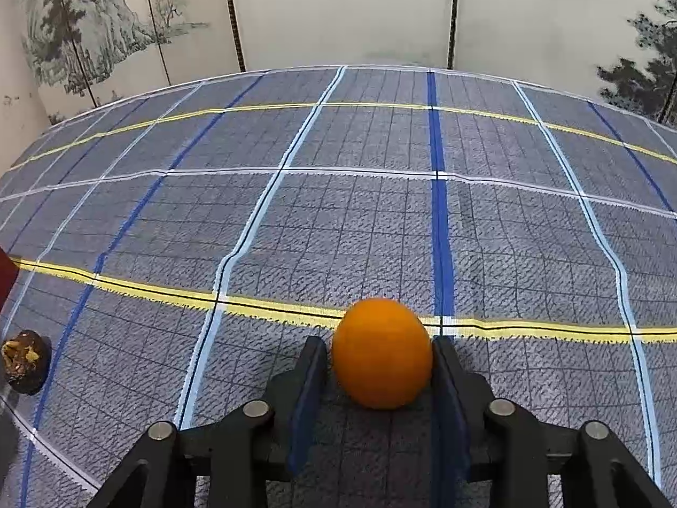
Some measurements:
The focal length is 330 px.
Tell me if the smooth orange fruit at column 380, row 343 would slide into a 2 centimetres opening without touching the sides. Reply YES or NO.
NO
